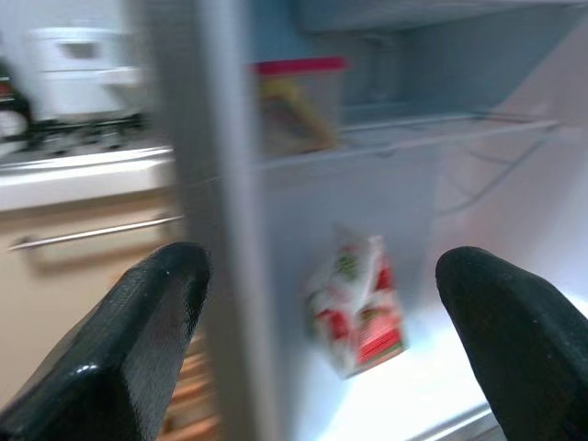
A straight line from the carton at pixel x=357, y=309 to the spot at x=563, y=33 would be 33.7 cm long.
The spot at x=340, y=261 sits 34.2 cm from the camera.
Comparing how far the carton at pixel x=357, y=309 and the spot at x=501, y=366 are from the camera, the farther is the carton at pixel x=357, y=309.
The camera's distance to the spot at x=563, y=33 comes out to 36.7 cm.
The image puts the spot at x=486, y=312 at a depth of 8.0 cm.
